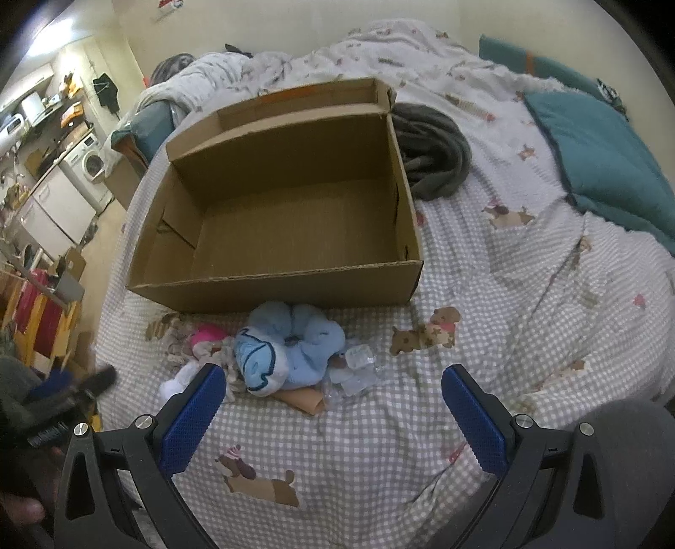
[INFO] box visible: Y.
